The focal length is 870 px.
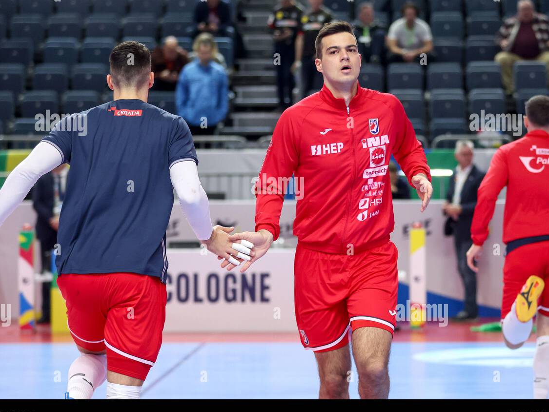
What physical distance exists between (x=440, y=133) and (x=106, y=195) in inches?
378

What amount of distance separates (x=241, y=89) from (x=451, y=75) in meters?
3.74

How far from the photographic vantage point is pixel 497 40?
48.6ft

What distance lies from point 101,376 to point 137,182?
1039 mm

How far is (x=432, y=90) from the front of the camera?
1420cm

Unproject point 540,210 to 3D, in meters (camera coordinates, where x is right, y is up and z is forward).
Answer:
(1.83, -0.03, 5.98)

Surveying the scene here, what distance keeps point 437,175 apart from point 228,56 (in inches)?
189

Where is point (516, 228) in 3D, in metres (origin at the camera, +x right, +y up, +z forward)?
(1.68, -0.16, 6.02)

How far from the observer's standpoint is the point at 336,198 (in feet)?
15.3

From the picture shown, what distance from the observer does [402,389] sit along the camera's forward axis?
713cm

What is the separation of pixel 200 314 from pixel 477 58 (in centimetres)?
722

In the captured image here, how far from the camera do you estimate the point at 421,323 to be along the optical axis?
430 inches

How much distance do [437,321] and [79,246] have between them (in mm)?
8108

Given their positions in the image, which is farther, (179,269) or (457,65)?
(457,65)

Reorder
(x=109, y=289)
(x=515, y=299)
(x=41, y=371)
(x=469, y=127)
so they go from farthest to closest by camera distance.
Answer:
(x=469, y=127)
(x=41, y=371)
(x=515, y=299)
(x=109, y=289)

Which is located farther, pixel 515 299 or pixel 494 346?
pixel 494 346

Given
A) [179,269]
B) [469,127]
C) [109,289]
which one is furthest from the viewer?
[469,127]

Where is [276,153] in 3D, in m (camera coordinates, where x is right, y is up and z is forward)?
(0.01, 0.28, 4.72)

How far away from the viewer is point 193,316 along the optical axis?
425 inches

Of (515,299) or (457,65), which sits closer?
(515,299)

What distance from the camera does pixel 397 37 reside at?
564 inches

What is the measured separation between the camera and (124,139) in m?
4.14

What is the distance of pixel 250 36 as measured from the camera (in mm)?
16890
